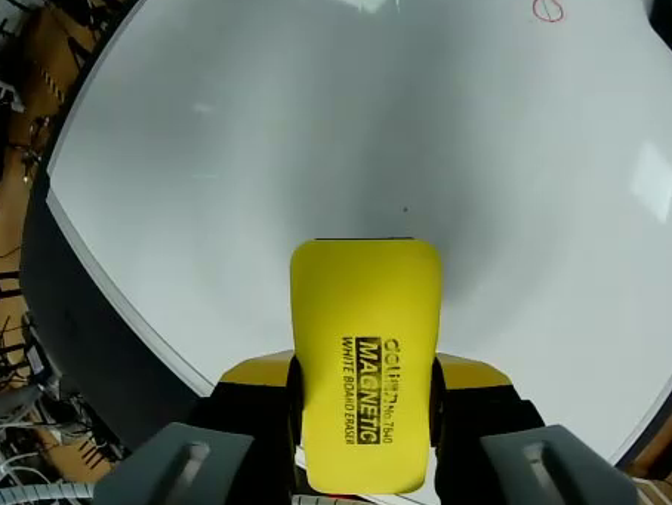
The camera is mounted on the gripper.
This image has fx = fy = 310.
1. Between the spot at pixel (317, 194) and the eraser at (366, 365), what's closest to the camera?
eraser at (366, 365)
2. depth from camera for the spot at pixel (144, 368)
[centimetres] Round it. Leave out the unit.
20
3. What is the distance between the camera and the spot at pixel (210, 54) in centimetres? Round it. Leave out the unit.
17
